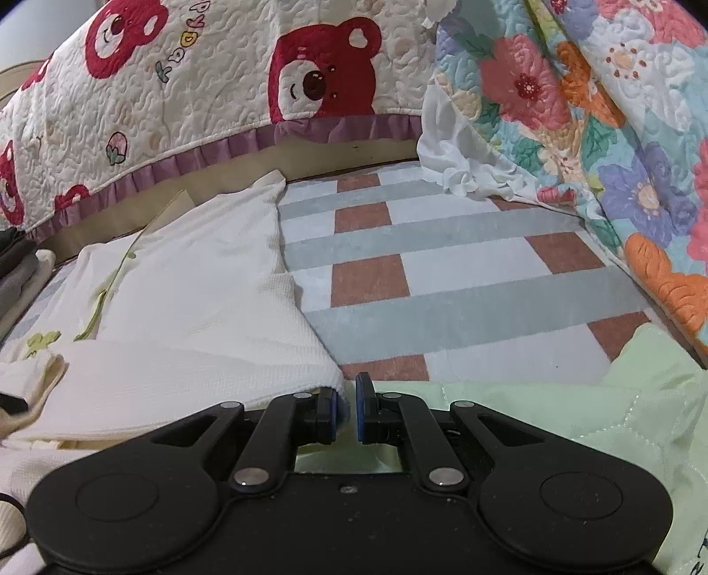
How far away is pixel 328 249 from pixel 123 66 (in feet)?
1.905

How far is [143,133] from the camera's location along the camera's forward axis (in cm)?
49.4

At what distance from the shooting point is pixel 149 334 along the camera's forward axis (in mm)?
298

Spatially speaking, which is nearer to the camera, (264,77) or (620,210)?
(620,210)

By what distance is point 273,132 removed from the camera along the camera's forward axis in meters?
0.515

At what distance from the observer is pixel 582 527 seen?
0.116 feet

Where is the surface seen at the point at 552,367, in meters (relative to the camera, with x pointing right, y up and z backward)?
(0.142, -0.041, -0.192)

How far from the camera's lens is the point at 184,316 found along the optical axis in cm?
30.9

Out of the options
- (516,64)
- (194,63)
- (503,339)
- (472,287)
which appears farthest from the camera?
(194,63)

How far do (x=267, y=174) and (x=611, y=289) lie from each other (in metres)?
0.570

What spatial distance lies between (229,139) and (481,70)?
1.468 feet

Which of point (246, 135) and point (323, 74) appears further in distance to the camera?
point (246, 135)

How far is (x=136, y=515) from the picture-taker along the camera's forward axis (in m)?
0.040

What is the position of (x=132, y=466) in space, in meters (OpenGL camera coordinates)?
(-0.045, -0.033, -0.052)

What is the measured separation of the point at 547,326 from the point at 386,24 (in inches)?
20.01

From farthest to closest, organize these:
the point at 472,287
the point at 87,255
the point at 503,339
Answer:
the point at 87,255 > the point at 472,287 > the point at 503,339

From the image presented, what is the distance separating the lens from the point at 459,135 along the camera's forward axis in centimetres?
44.6

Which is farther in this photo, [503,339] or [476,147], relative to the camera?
[476,147]

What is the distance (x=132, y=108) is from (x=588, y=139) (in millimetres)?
770

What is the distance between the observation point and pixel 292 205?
19.25 inches

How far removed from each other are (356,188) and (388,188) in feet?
0.174

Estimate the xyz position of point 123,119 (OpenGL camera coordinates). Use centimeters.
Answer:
(-44.4, 37.4, -46.7)

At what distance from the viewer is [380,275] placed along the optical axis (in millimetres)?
308
